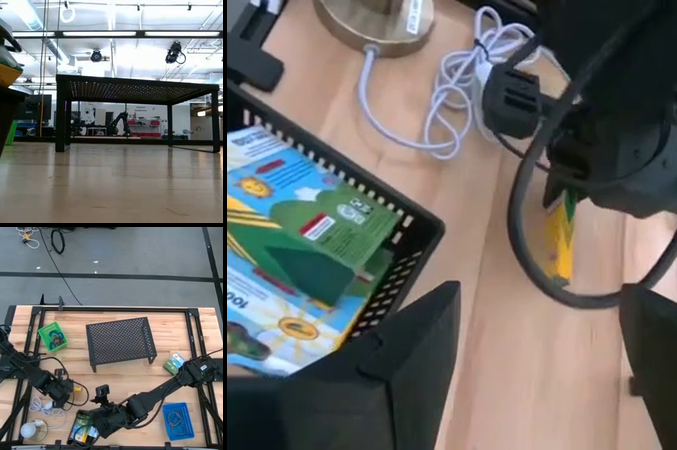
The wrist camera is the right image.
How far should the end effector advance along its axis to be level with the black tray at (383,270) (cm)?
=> 12.8 centimeters
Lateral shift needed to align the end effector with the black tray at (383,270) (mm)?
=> 88 millimeters to the left
